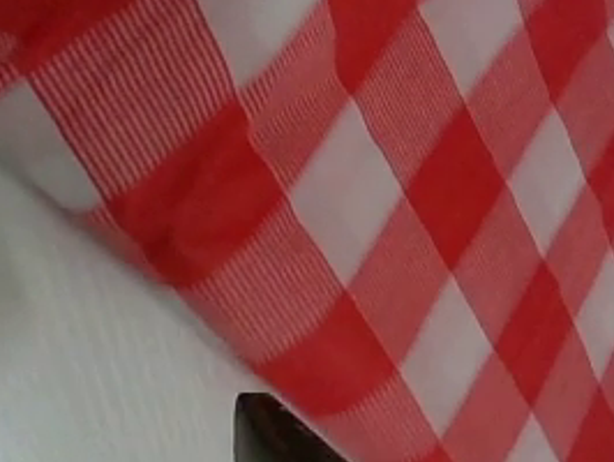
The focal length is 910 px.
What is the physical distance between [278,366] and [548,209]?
0.106 m

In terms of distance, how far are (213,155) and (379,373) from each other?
73 mm

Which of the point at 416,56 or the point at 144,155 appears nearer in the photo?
the point at 144,155

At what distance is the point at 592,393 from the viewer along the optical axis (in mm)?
293

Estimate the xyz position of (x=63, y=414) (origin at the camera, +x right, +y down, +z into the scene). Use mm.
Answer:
(-52, 39, 185)

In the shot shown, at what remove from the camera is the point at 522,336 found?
26.2 cm

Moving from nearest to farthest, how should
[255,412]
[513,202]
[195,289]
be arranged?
1. [255,412]
2. [195,289]
3. [513,202]

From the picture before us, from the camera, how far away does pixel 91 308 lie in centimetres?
18.9

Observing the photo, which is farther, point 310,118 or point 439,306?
point 439,306

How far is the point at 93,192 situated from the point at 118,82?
0.020m

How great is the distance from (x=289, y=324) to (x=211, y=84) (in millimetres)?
57

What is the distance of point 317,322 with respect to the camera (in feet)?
0.659

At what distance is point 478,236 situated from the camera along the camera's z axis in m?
0.245

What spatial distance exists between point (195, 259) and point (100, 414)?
4.3cm

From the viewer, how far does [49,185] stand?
0.528ft

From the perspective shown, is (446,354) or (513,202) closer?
(446,354)

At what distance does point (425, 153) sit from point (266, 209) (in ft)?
0.186

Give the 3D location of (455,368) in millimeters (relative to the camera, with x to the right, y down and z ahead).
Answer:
(37, 36, 239)

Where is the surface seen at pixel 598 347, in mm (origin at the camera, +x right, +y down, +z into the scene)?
(89, 37, 297)

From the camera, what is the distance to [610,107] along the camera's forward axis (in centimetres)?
29.0

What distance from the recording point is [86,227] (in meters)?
0.186

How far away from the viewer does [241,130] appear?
0.177m

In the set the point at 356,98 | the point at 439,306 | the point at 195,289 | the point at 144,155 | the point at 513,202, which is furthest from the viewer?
the point at 513,202
